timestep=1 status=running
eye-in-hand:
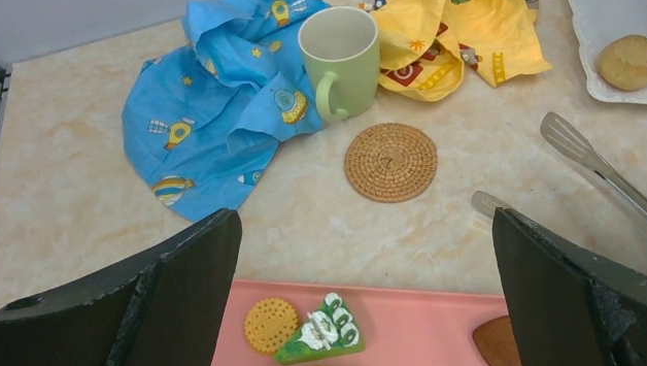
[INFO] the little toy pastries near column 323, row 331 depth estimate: 360 mm
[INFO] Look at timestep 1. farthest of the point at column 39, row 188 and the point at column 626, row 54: the point at column 39, row 188
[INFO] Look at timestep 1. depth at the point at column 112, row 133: 558 mm
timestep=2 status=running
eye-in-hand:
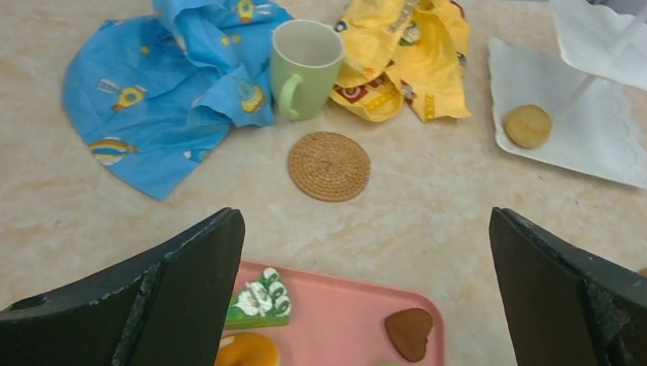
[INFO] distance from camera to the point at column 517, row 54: 713 mm
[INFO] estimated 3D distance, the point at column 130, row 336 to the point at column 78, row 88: 498 mm
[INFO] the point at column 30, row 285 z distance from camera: 414 mm
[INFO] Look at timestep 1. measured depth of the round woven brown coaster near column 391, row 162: 468 mm
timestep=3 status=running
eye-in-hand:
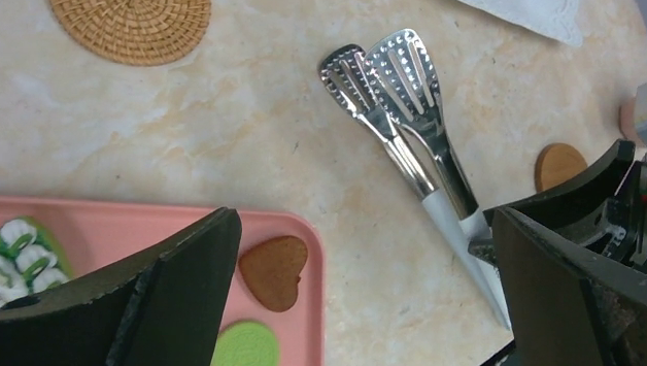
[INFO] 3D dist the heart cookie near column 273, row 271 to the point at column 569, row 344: 234 mm
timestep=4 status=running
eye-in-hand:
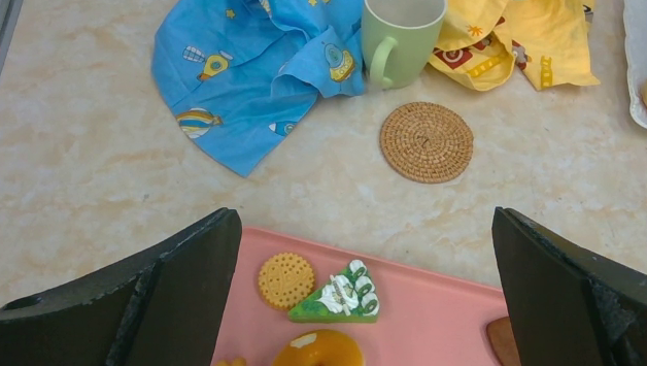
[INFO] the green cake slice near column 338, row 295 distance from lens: 349 mm
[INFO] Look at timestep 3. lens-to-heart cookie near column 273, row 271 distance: 308 mm
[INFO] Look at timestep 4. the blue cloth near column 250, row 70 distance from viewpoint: 484 mm
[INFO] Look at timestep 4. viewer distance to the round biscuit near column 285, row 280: 381 mm
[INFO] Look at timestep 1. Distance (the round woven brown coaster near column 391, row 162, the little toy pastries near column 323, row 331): 191 mm
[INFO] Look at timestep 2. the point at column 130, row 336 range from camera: 84 mm
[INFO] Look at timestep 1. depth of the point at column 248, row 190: 479 mm
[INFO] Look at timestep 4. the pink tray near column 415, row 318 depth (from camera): 375 mm
